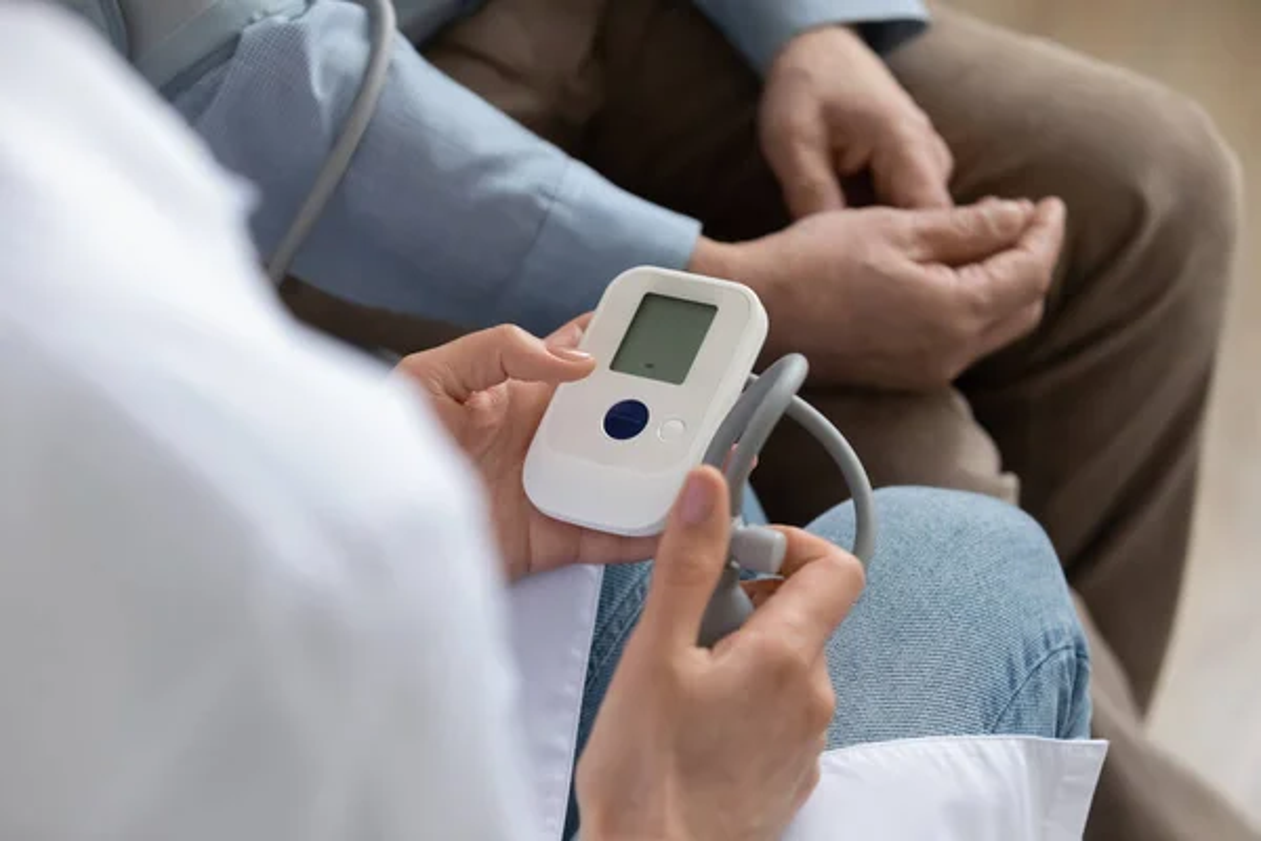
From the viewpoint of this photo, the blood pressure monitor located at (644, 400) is 0.86 m away.
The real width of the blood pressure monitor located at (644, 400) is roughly 0.07 m.
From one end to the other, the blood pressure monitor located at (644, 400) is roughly 0.12 m.
